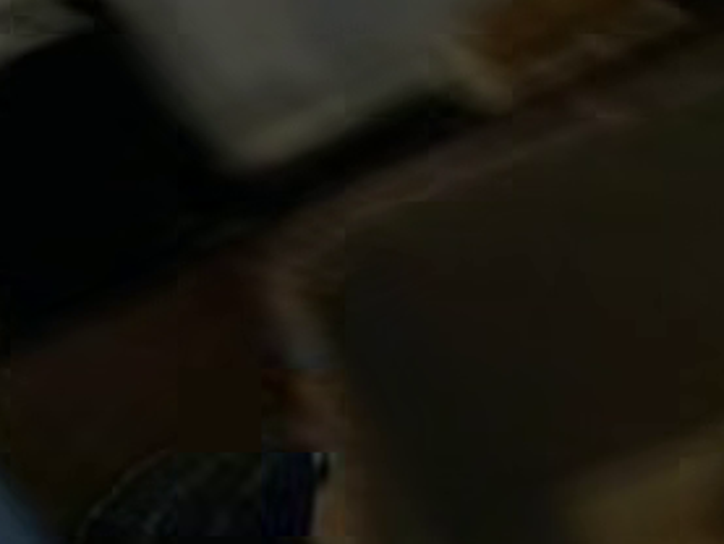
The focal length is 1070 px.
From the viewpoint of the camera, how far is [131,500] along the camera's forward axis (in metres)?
0.09

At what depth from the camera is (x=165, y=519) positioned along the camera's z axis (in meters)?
0.09

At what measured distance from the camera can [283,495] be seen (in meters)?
0.09

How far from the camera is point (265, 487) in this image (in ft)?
0.29
